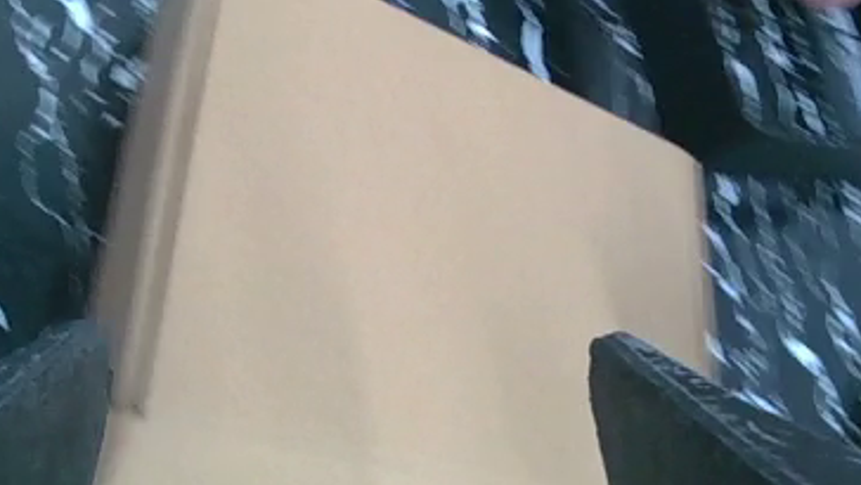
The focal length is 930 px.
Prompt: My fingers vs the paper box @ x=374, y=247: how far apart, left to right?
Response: right: 4 millimeters

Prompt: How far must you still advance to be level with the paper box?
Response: 124 millimeters

